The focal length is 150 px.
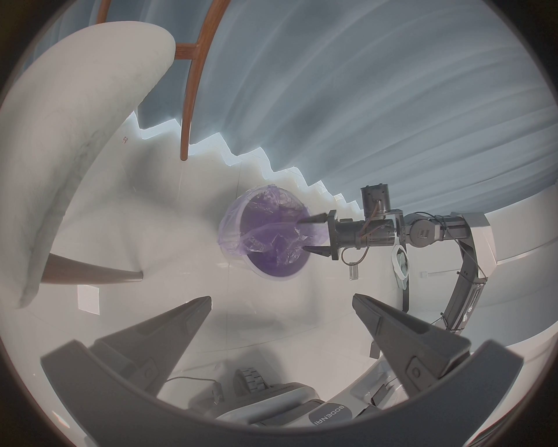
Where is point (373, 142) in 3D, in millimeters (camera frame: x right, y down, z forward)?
(357, -306, 471)

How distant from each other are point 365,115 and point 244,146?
0.46 m

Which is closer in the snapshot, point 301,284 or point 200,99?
point 200,99

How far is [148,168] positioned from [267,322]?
0.70m

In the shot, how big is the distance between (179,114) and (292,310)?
86.6 cm

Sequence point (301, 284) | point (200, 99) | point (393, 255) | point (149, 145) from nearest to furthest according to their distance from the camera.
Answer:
1. point (200, 99)
2. point (149, 145)
3. point (301, 284)
4. point (393, 255)

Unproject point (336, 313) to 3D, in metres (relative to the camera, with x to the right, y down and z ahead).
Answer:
(0.325, 0.505, 0.737)

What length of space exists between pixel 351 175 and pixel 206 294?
31.75 inches

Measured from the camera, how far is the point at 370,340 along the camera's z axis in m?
0.91

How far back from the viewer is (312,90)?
36.9 cm

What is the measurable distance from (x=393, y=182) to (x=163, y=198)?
104.2cm

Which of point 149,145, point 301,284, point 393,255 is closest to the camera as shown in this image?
point 149,145

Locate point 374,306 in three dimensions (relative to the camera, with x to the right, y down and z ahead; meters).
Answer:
(0.053, 0.046, 0.069)

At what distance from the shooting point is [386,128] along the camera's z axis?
0.41m

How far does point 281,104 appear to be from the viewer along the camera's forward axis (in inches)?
15.33

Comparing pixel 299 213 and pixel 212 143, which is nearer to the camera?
pixel 299 213

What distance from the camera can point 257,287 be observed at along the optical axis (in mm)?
529

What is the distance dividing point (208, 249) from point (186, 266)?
88 millimetres

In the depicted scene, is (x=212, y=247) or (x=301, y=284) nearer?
(x=212, y=247)

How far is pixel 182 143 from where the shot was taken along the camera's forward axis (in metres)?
0.37

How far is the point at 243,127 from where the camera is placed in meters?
0.43

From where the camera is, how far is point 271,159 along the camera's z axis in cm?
62.1

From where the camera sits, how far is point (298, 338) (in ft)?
1.86
